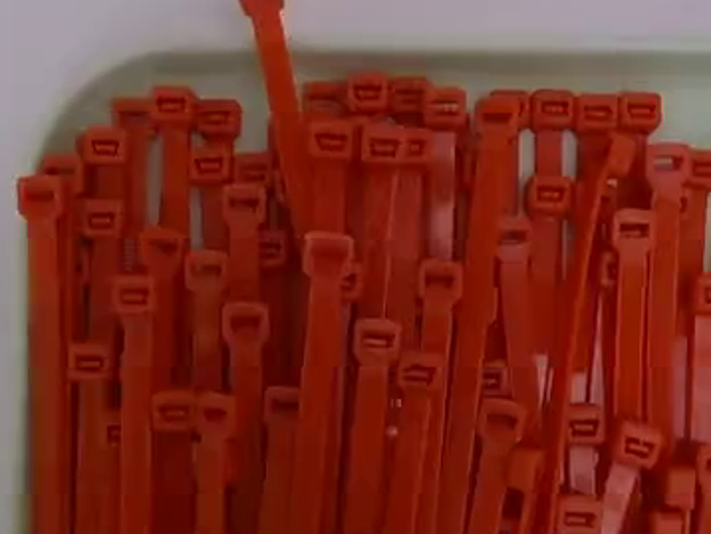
**Camera-to-point (570, 130) range?
A. 33 centimetres B. 18 centimetres**
B

**Compute the depth of point (704, 54) in camera coordinates.
A. 17 centimetres B. 41 centimetres C. 27 centimetres**
A

**Give the depth of point (233, 157) relative to the camera.
A. 8 centimetres B. 17 centimetres C. 37 centimetres D. 4 centimetres**
B

**Point (153, 326) closer than 10 centimetres to the lens?
A. Yes B. No**
B

**Length of the straight line joining point (704, 54) and point (153, 326)?
A. 13 centimetres B. 4 centimetres C. 2 centimetres D. 7 centimetres**
A

